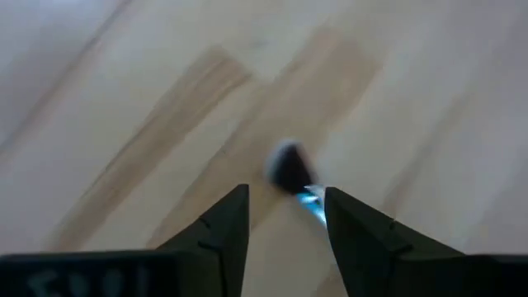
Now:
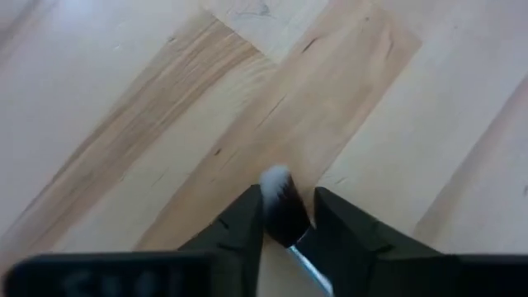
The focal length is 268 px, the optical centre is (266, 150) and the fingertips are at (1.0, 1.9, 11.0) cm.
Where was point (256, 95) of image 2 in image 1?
[256, 105]
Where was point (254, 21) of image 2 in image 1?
[252, 52]
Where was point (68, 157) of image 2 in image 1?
[111, 160]
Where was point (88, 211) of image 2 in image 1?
[125, 200]
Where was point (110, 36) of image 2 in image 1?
[142, 68]
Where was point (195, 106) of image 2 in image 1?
[209, 116]
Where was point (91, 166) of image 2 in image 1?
[128, 165]
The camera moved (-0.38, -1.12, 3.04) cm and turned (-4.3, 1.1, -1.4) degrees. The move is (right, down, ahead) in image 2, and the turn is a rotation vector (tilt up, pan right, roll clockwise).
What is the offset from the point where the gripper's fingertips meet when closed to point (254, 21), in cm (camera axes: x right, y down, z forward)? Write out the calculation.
Match in image 1: (252, 52)
Lens distortion: small
Without the rotation = (252, 52) rotated by (4.3, -1.1, 1.4) degrees = (249, 28)
Disparity in y = 28 - 21 = 7 px, too small to triangulate
Depth by eye ~ 11.0 cm
Right of the camera = (x - centre x) * depth / focal length = (254 - 266) * 11.0 / 268 = -0.5 cm
Down from the camera = (y - centre y) * depth / focal length = (21 - 150) * 11.0 / 268 = -5.3 cm
Offset = (right, down, depth) - fingertips = (-0.5, -5.3, 11.0) - (1.0, 1.9, 11.0) = (-1.5, -7.2, 0.0) cm
Between the fingers? no
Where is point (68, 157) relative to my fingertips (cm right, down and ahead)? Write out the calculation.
Match in image 1: (111, 160)
Lens distortion: small
Without the rotation = (111, 160) rotated by (4.3, -1.1, 1.4) degrees = (104, 136)
Disparity in x = 104 - 68 = 36 px
Pixels from centre = 104 - 266 = -162 px
Depth = (focal length * move right - pixels from centre * move ahead) / disparity = (268 * (-0.38) - (-162) * 3.04) / 36 = (-101.84 - (-492.48)) / 36 = 390.64 / 36 = 10.9 cm
Right of the camera = (x - centre x) * depth / focal length = (68 - 266) * 10.9 / 268 = -8.1 cm
Down from the camera = (y - centre y) * depth / focal length = (157 - 150) * 10.9 / 268 = 0.3 cm
Offset = (right, down, depth) - fingertips = (-8.1, 0.3, 10.9) - (1.0, 1.9, 11.0) = (-9.1, -1.6, -0.1) cm
Between the fingers? no
